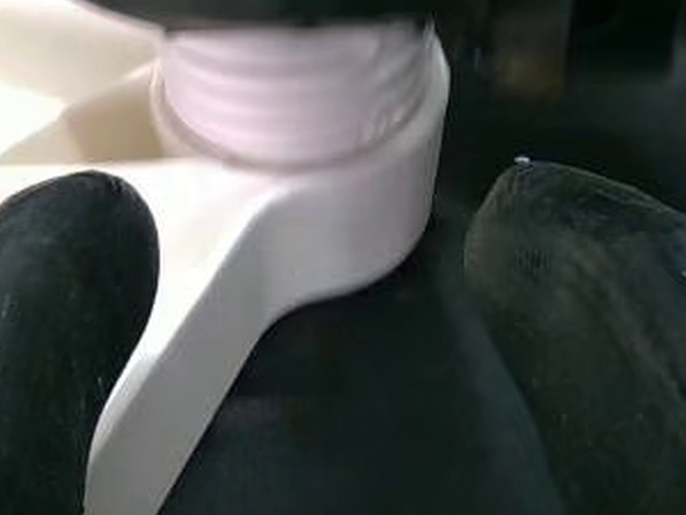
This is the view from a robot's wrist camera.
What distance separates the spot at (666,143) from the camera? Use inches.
8.1 in
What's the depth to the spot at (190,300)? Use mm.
140 mm
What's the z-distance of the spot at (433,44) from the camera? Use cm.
16.2 cm
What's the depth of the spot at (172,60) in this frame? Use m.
0.149 m
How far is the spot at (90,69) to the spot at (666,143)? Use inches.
4.8 in
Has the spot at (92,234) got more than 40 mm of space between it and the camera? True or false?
true
